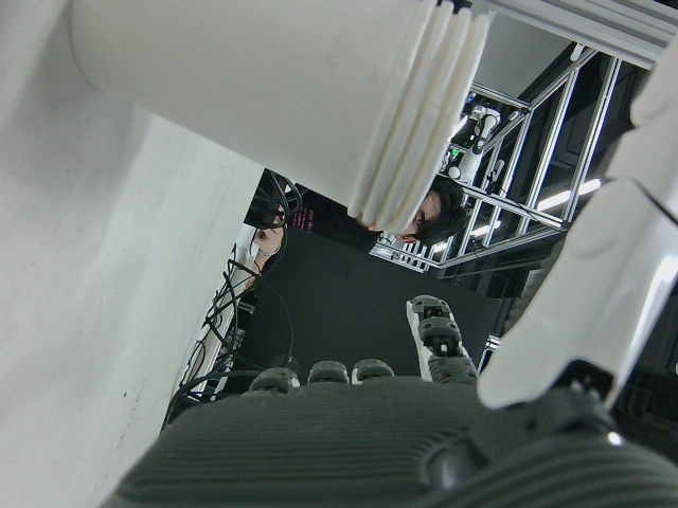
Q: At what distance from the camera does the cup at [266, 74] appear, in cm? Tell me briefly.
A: From the lens, the cup at [266, 74] is about 14.4 cm away.
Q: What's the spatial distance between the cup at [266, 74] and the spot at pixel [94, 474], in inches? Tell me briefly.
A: From the cup at [266, 74] to the spot at pixel [94, 474] it is 12.1 in.
